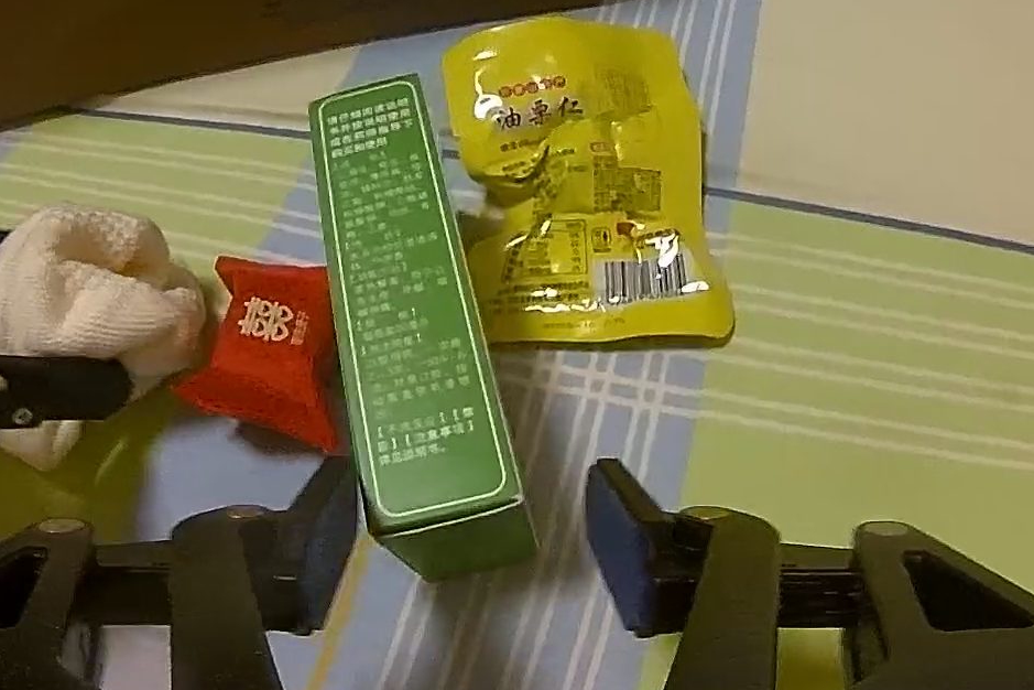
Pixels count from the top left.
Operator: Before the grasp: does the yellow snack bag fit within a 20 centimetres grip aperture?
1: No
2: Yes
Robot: 2
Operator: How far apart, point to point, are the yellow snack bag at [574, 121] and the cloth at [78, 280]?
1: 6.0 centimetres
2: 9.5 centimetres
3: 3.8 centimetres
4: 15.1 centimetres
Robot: 4
